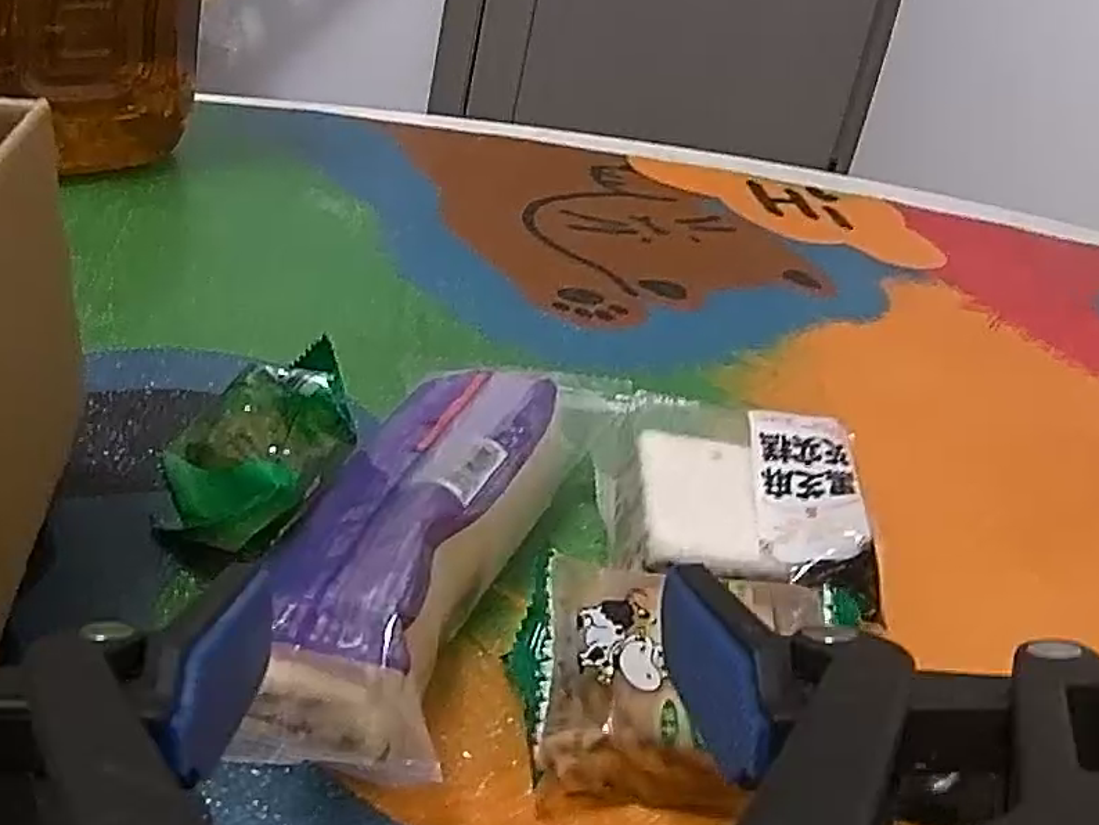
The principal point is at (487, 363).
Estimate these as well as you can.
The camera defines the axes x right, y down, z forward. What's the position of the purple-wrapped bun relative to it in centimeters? -1.4, 4.3, 19.4
